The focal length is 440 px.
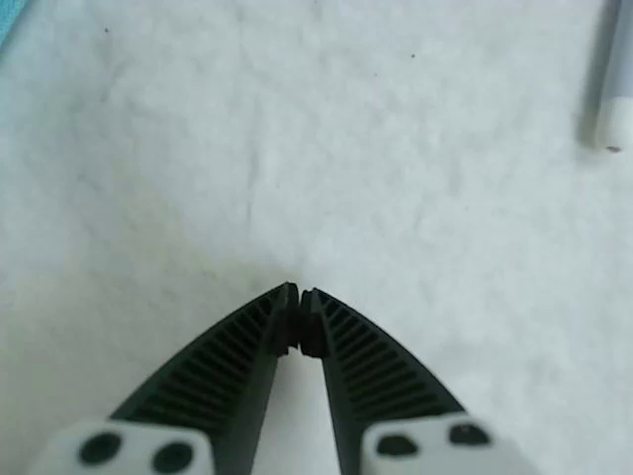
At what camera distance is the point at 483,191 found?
0.564 feet

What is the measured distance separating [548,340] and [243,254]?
119 mm

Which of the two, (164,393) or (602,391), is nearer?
(164,393)

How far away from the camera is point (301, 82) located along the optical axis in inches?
6.59

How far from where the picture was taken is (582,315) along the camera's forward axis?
171 mm

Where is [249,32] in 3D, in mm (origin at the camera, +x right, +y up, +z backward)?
(-29, 77, -168)

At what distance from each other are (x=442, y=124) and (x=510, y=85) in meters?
0.032

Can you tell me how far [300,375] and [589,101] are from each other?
0.505 ft

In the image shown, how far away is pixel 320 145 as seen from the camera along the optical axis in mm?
167

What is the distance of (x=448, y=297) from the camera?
6.63 inches

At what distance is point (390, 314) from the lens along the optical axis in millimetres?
166

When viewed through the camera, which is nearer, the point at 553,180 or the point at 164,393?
the point at 164,393

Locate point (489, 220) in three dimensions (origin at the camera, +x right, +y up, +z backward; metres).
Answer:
(0.062, 0.007, -0.171)

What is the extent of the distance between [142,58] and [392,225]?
11.1 centimetres

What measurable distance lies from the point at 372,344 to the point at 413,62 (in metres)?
0.116

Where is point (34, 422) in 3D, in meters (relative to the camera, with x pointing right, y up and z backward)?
(-0.102, -0.064, -0.154)

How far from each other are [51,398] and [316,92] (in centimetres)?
14.4

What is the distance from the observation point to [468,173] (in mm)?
172

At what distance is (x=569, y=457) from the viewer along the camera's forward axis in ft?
0.554

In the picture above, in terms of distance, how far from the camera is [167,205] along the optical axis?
0.532 feet
